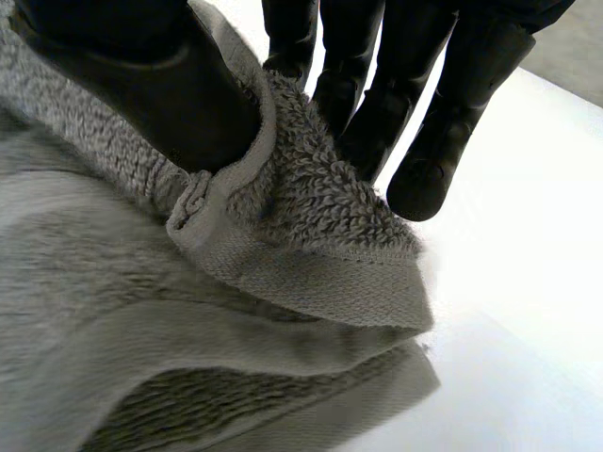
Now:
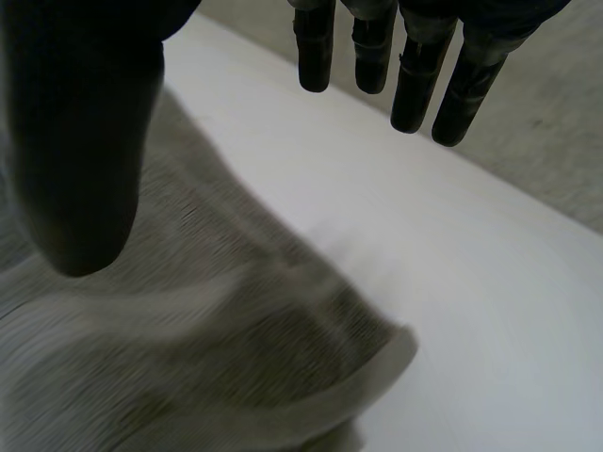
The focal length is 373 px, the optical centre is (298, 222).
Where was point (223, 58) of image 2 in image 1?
out of view
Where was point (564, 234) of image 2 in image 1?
out of view
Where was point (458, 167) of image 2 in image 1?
[556, 97]
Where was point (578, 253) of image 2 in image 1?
out of view
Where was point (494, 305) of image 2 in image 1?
out of view
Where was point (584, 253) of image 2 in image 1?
out of view
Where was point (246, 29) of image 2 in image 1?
out of view
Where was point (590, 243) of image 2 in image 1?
out of view
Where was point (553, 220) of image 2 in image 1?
out of view
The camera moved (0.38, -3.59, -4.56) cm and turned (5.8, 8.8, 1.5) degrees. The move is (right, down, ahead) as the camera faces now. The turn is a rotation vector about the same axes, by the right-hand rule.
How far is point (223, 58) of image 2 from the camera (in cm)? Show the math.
Same point in image 1: out of view, so can't triangulate
Depth by eye: about 66.1 cm
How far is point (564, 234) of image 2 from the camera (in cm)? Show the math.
Same point in image 1: out of view, so can't triangulate
Depth by eye: about 55.7 cm
